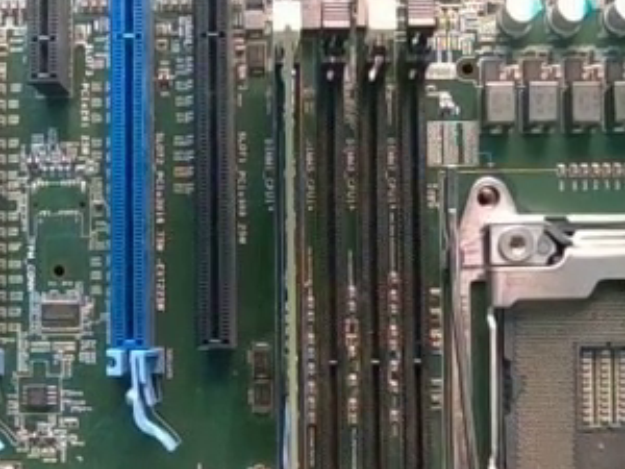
**What's the z-distance of the surface at (457,322) from the camera (mm)? Format: JSON**
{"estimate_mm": 202}

**depth of the surface at (151,40)
Answer in mm. Format: JSON**
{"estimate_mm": 212}

**What's the distance to the surface at (228,101) from the camera position (mm)? Format: JSON**
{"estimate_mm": 207}

**how far is it the surface at (228,101) to the surface at (86,17)
Answer in mm. Format: JSON**
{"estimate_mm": 44}

**Tell me how far it is between the surface at (151,40) and the surface at (457,322). Answer in mm. Format: JSON**
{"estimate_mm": 104}

